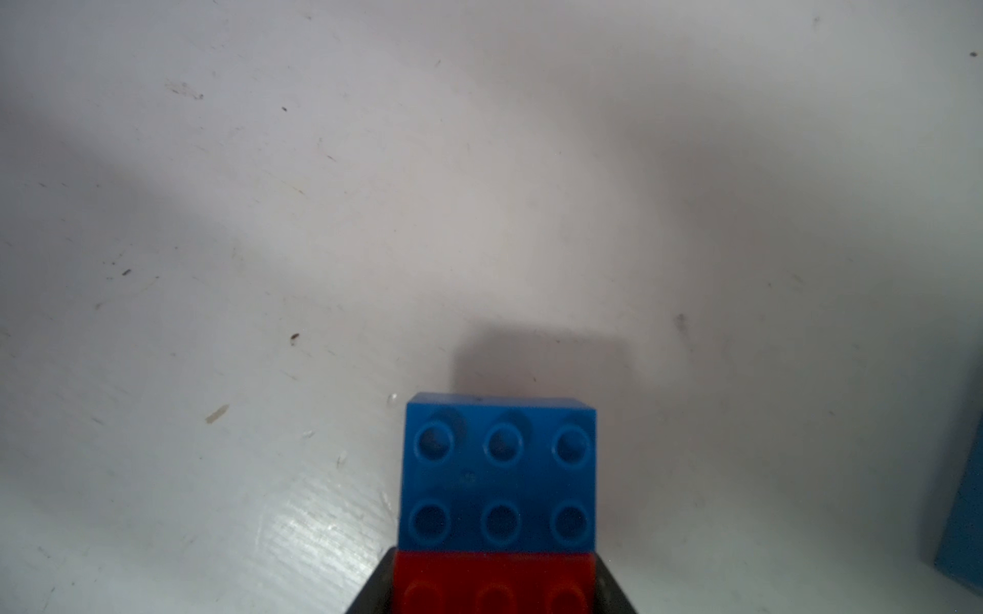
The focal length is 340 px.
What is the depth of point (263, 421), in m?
0.099
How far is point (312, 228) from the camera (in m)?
0.097
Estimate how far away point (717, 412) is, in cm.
11.1
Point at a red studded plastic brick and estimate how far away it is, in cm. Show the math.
Pixel: (442, 583)
Edge pixels: (393, 582), (593, 584)
Apparent size = sqrt((593 - 393)^2 + (584 - 582)^2) = 200 px
Actual size ≈ 4.2 cm
Distance from the camera = focal length * actual size / apparent size = 340 * 4.2 / 200 = 7.1 cm
